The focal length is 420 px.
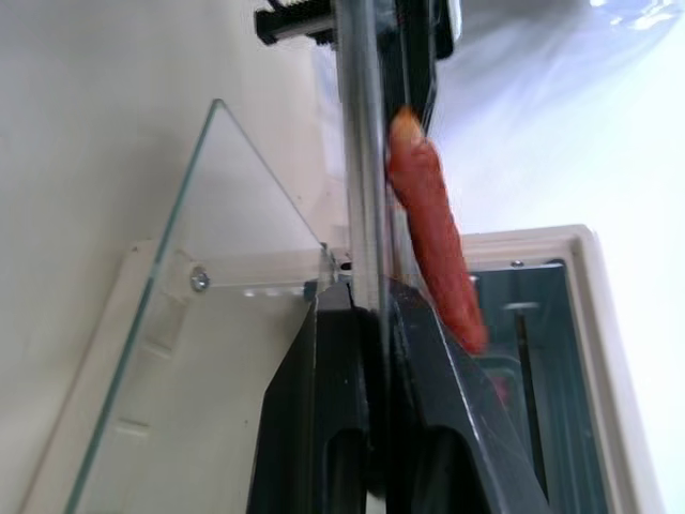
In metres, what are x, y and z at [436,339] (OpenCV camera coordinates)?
(0.015, 0.013, 0.065)

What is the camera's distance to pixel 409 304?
7.2cm

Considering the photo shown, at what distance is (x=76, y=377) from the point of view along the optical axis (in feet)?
0.51

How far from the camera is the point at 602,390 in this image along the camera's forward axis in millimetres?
198

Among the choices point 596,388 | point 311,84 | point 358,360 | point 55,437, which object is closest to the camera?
point 358,360

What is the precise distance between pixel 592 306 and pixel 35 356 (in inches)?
9.67

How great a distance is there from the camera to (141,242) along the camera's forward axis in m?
0.19

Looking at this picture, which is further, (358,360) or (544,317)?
(544,317)

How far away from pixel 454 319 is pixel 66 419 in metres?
0.14

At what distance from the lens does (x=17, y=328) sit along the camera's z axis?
0.14m

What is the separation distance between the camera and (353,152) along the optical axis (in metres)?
0.07

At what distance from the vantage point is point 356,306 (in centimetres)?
7.1

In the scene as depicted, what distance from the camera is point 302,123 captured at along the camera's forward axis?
0.41m

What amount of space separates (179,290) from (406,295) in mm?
158

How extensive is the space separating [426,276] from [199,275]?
0.457 ft

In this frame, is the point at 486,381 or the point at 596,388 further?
the point at 596,388

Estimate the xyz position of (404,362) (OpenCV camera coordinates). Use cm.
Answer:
(1.0, 1.5, 6.2)

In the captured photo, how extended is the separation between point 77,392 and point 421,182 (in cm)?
14.4

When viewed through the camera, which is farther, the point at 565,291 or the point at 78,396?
the point at 565,291

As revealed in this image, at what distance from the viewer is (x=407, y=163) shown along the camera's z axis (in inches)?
4.63

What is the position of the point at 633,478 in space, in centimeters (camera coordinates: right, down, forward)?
(12.5, 9.4, 17.7)

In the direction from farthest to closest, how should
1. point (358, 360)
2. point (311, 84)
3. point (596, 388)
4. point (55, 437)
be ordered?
1. point (311, 84)
2. point (596, 388)
3. point (55, 437)
4. point (358, 360)
